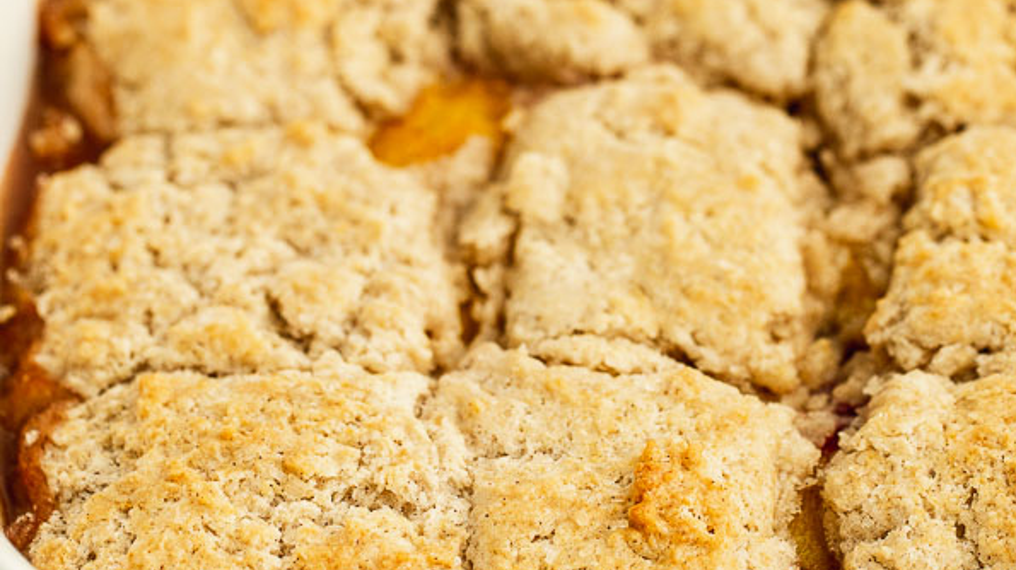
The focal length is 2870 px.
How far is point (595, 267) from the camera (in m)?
0.437
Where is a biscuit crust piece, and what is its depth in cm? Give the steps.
Location: (238, 258)
Edges: (19, 267), (446, 258)
Span in the image = √((446 − 19)² + (267 − 258)²) = 427 px
Real span ≈ 6.5 cm
Distance from the camera = focal length × real span / span in the image = 2870 × 6.5 / 427 = 43.7 cm
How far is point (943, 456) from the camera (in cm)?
40.6
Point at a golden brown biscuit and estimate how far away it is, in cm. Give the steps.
Location: (265, 509)
Edges: (45, 482), (463, 535)
Span in the image = √((463 − 45)² + (535 − 482)²) = 421 px
Real span ≈ 6.0 cm
Distance from the camera = focal length × real span / span in the image = 2870 × 6.0 / 421 = 40.9 cm
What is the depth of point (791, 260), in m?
0.439
